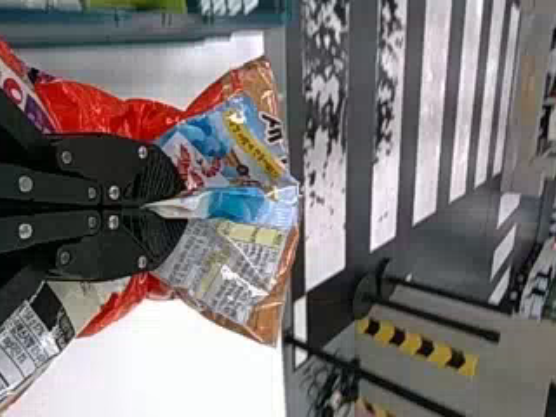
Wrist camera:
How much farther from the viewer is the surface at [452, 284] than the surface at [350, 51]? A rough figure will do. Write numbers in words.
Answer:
Two hundred twenty-nine centimetres.
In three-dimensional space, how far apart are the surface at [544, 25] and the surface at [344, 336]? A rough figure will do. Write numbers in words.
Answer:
Six hundred eleven centimetres.
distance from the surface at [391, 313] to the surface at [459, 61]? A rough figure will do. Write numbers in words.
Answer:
Two hundred forty-three centimetres.
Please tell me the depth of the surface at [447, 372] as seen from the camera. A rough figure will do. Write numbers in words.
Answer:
Two hundred twenty-four centimetres.
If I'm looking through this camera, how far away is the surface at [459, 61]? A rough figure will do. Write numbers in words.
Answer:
Three hundred thirty-eight centimetres.
